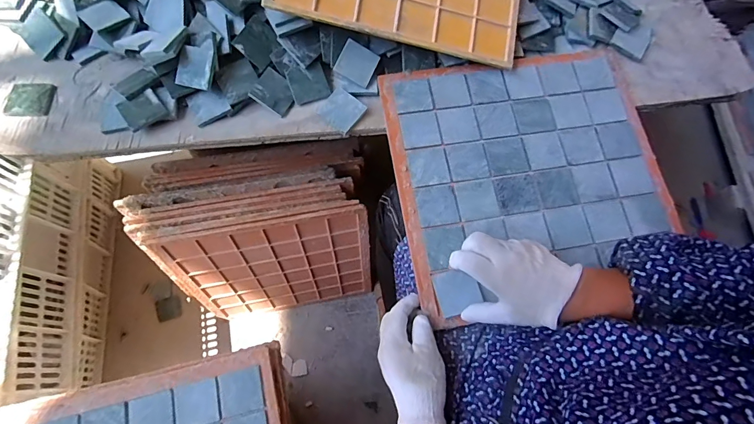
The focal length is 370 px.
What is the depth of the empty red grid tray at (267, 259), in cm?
72.4
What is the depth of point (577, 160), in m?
0.472
